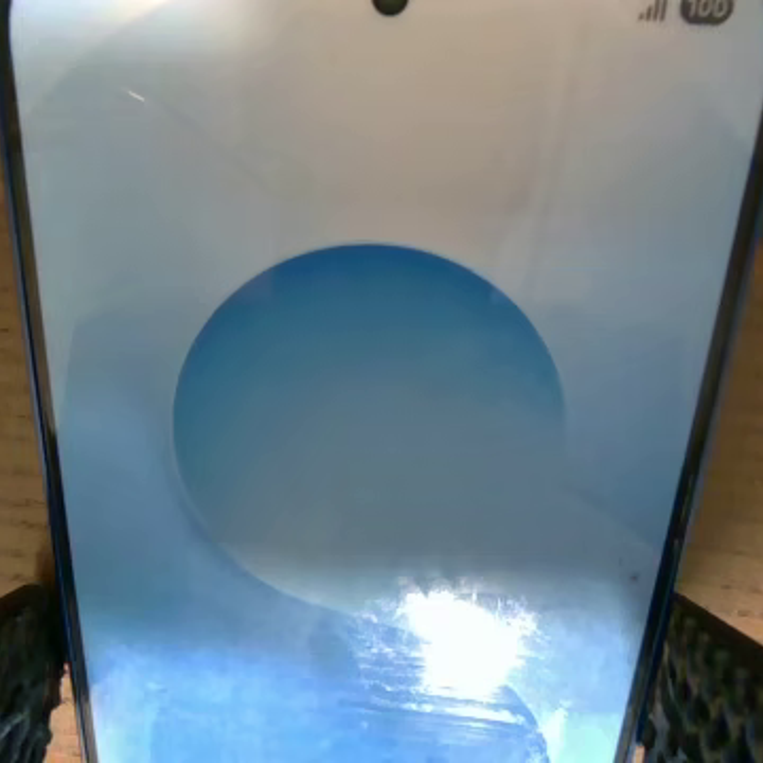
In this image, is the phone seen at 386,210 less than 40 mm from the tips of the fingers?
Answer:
No.
